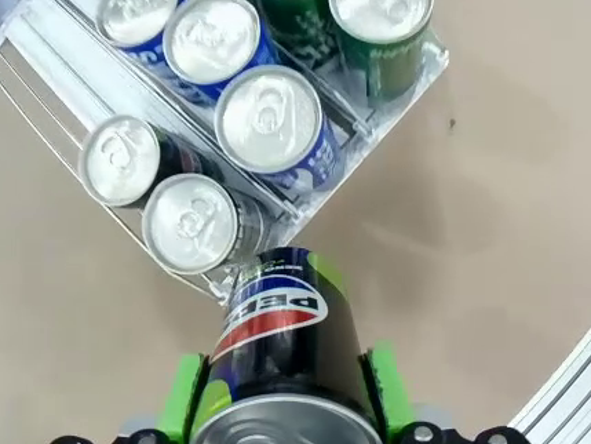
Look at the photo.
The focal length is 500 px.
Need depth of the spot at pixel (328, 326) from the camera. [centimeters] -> 14.0 centimeters
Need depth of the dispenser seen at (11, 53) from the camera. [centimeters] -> 42.5 centimeters
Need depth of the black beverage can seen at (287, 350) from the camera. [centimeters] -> 12.1 centimeters
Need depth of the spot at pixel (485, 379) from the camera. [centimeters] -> 34.3 centimeters
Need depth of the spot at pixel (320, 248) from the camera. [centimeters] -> 36.8 centimeters
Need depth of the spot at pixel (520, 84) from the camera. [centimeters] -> 35.0 centimeters
